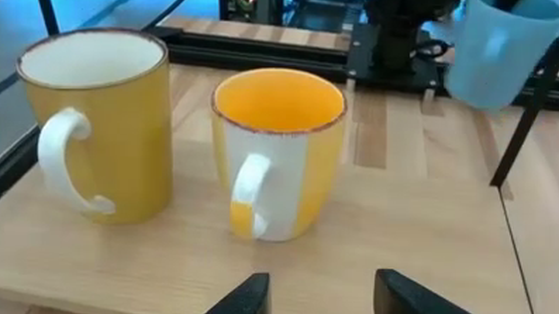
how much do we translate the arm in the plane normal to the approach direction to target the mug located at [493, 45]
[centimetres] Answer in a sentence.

Shift it 19.1 cm right and 5.7 cm up.

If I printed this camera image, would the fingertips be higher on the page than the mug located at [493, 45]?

No.

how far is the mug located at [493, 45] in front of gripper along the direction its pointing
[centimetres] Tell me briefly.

Approximately 36.0 cm.

